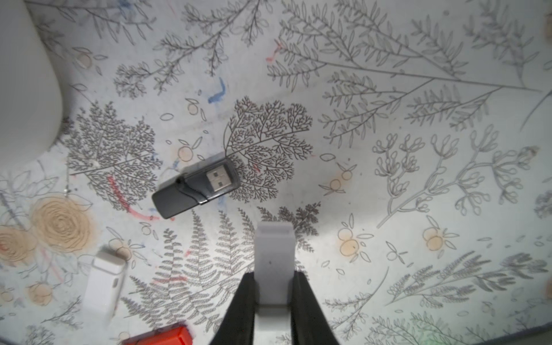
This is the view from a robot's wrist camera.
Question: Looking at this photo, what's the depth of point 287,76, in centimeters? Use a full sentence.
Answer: Along the camera's viewing axis, point 287,76 is 11.1 centimeters out.

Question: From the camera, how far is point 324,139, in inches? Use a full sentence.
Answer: The range from the camera to point 324,139 is 4.6 inches.

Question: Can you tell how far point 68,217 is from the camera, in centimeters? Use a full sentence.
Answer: Seen from the camera, point 68,217 lies at a depth of 12.8 centimeters.

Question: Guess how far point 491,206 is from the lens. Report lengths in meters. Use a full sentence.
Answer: Point 491,206 sits 0.126 meters from the camera.

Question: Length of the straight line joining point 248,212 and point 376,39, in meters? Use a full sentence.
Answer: The distance separating point 248,212 and point 376,39 is roughly 0.120 meters.

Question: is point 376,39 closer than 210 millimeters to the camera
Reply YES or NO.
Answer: YES

